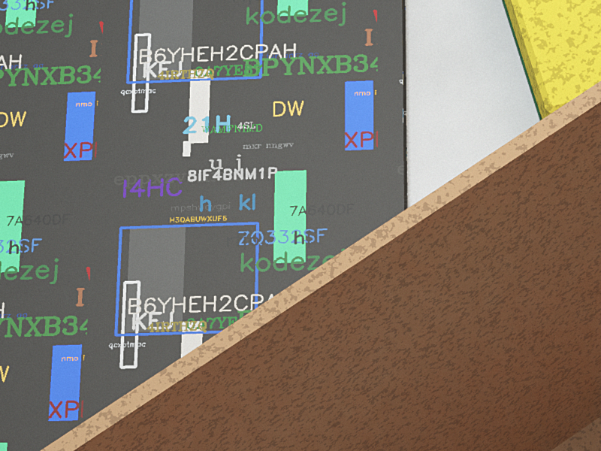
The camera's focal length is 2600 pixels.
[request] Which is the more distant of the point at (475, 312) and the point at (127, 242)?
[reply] point at (127, 242)
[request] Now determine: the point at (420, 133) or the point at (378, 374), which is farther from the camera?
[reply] point at (420, 133)
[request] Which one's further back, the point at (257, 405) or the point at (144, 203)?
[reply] point at (144, 203)
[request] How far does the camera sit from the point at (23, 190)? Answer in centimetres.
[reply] 93
